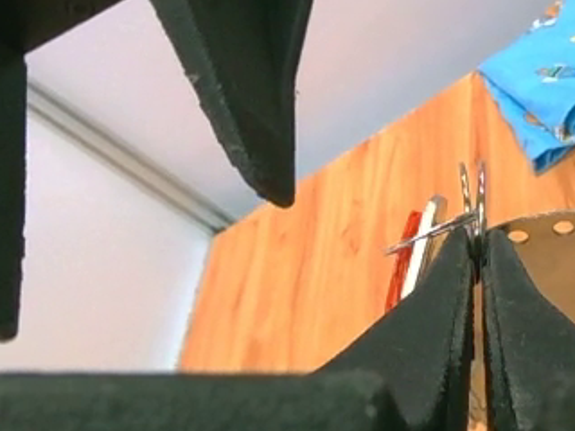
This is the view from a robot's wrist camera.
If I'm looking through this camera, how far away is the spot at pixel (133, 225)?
1.079 m

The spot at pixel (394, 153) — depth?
0.884 m

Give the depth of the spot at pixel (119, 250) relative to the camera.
1.047 m

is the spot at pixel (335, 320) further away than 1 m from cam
No

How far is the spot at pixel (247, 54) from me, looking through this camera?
0.138 m

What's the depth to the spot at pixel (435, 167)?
0.804 m

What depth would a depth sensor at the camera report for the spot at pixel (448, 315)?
0.099 m

